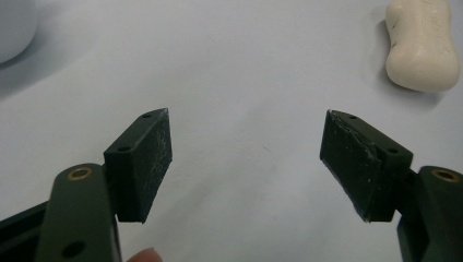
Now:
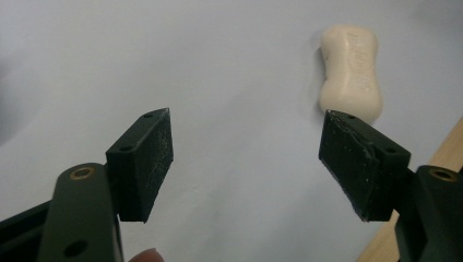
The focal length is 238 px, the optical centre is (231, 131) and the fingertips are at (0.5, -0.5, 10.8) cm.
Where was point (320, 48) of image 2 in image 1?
[383, 20]
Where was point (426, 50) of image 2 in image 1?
out of view
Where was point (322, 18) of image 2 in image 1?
out of view
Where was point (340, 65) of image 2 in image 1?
[414, 29]
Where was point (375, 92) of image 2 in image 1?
[453, 56]
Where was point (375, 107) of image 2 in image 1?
[453, 71]
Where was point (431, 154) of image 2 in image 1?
out of view
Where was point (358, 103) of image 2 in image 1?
[435, 66]
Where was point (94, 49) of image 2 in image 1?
out of view
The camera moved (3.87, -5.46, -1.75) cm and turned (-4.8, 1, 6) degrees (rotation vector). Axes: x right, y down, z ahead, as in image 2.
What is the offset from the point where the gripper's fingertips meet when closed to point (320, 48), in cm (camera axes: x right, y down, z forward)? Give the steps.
Same point in image 1: (383, 20)
Lens distortion: small
With the camera's turn undone = (383, 20) rotated by (4.8, -1, -6) degrees = (370, -20)
Parallax in y = -20 - 48 = -68 px
Pixels from centre = -20 - 131 = -151 px
Depth = (focal length * move down - pixels from centre * move ahead) / parallax = (238 * (-5.46) - (-151) * (-1.75)) / (-68) = (-1299.48 - 264.25) / (-68) = -1563.73 / (-68) = 23.0 cm
Right of the camera = (x - centre x) * depth / focal length = (320 - 231) * 23.0 / 238 = 8.6 cm
Down from the camera = (y - centre y) * depth / focal length = (48 - 131) * 23.0 / 238 = -8.0 cm
From the fingertips = (right, down, depth) - fingertips = (8.6, -8.0, 23.0) - (0.5, -0.5, 10.8) = (8.1, -7.5, 12.2) cm
Between the fingers? no
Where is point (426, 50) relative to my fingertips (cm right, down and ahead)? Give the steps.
Same point in image 1: out of view, so can't triangulate
Depth ≈ 24.0 cm
Right of the camera ≈ 19.9 cm
Down from the camera ≈ -8.2 cm
From the fingertips = (right, down, depth) - fingertips = (19.9, -8.2, 24.0) - (0.5, -0.5, 10.8) = (19.4, -7.7, 13.2) cm
Between the fingers? no
